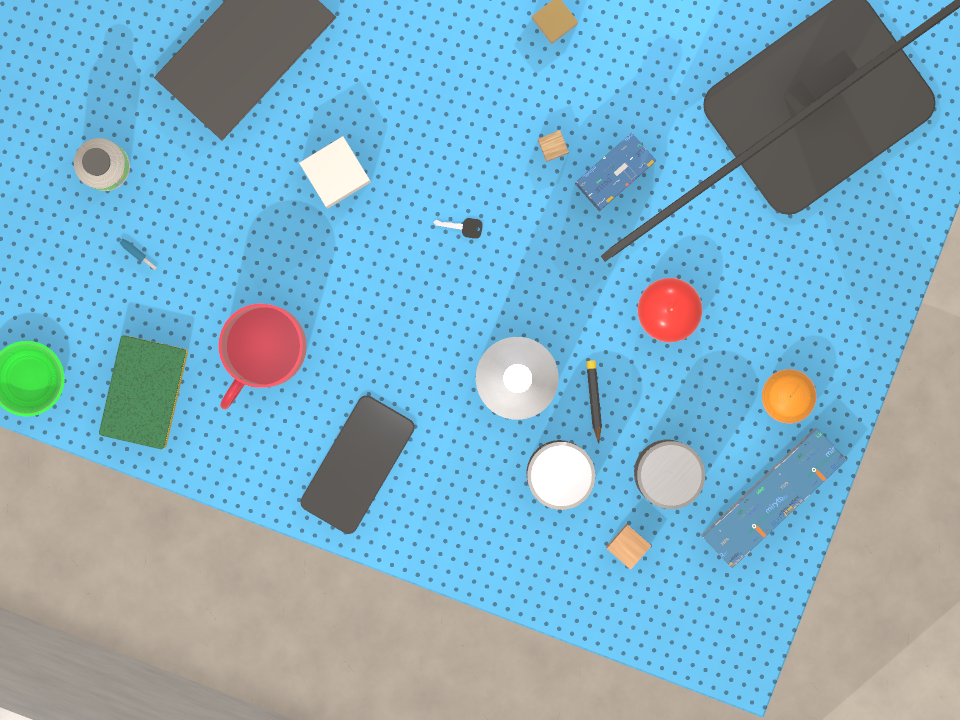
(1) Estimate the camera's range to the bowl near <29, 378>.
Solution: Approximately 489 centimetres.
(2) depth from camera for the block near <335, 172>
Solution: The block near <335, 172> sits about 484 centimetres away.
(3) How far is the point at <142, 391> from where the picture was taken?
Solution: Its depth is about 486 centimetres.
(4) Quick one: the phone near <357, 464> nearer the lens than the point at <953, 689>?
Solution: yes
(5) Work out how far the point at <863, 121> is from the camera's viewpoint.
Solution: That's 489 centimetres.
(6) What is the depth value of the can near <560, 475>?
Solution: Looks like 479 centimetres.
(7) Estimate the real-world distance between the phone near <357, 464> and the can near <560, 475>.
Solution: Close to 25 centimetres.
